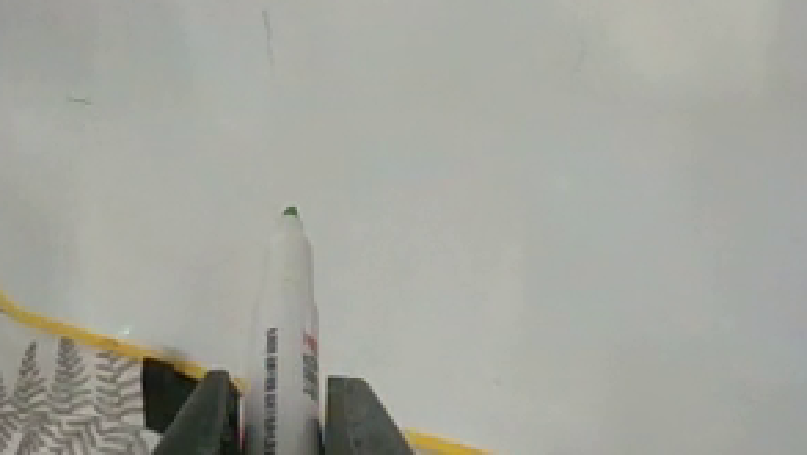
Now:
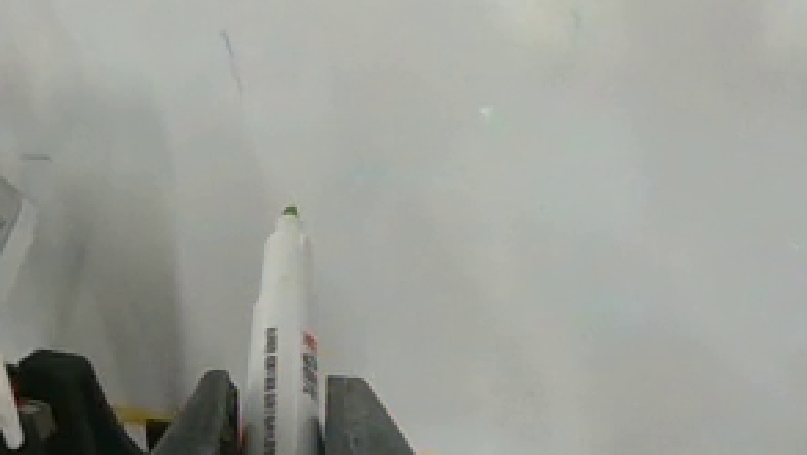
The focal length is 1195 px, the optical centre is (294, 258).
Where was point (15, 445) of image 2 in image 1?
out of view
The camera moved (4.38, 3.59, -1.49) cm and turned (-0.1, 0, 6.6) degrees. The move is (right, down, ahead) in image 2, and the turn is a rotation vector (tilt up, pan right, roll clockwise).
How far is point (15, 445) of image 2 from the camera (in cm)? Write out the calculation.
In image 1: out of view, so can't triangulate
Depth ~ 32.4 cm
